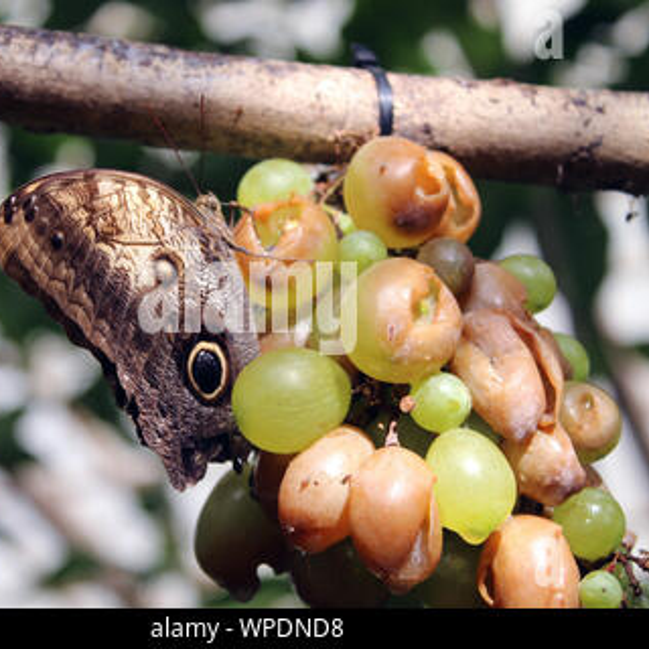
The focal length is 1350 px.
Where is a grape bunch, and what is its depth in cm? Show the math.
Position in the image: (412, 408)
Edge pixels: (286, 161), (510, 607)
Size in the image = sqrt((510 - 286)**2 + (607 - 161)**2) = 499 px
True size ~ 10.0 cm
Depth = focal length * true size / size in the image = 1350 * 10.0 / 499 = 27.1 cm
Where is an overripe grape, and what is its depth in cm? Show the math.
Position in the image: (400, 321)
Edge pixels: (394, 258), (404, 382)
Size in the image = sqrt((404 - 394)**2 + (382 - 258)**2) = 124 px
True size ~ 2.4 cm
Depth = focal length * true size / size in the image = 1350 * 2.4 / 124 = 26.1 cm
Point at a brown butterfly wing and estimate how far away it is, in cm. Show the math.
Position in the image: (112, 284)
Edge pixels: (55, 175), (234, 451)
Size in the image = sqrt((234 - 55)**2 + (451 - 175)**2) = 329 px
True size ~ 6.9 cm
Depth = focal length * true size / size in the image = 1350 * 6.9 / 329 = 28.3 cm
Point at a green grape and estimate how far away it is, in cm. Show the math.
Position in the image: (238, 538)
Edge pixels: (228, 473), (248, 599)
Size in the image = sqrt((248 - 228)**2 + (599 - 473)**2) = 128 px
True size ~ 2.8 cm
Depth = focal length * true size / size in the image = 1350 * 2.8 / 128 = 29.5 cm
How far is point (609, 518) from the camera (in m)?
0.27
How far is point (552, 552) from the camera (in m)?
0.26
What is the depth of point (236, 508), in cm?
29.4
